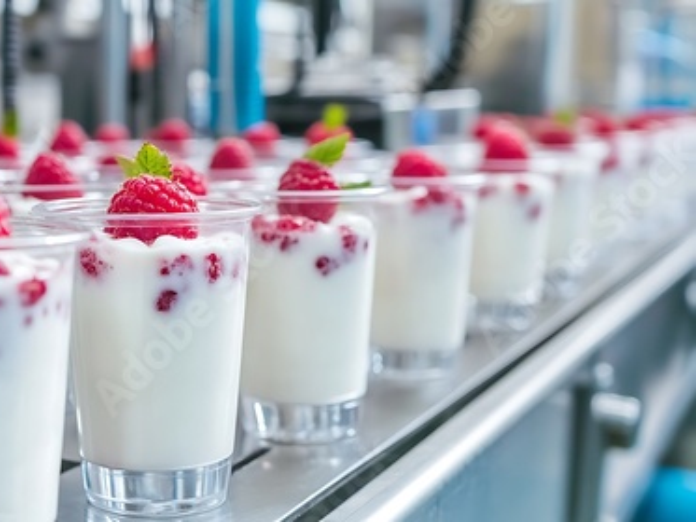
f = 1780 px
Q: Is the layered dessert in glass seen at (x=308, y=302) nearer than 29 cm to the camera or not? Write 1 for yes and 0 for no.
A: 0
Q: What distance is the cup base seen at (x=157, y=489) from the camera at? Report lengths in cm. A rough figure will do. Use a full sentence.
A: Measured from the camera, the cup base seen at (x=157, y=489) is 51 cm away.
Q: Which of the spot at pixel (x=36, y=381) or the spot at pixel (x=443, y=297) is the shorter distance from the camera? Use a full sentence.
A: In this photo, of the spot at pixel (x=36, y=381) and the spot at pixel (x=443, y=297), the one closer to the camera is the spot at pixel (x=36, y=381).
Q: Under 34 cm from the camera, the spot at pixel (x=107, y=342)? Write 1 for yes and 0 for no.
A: 0
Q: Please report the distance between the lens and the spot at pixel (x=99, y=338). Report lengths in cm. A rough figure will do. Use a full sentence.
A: The spot at pixel (x=99, y=338) has a depth from the camera of 50 cm.
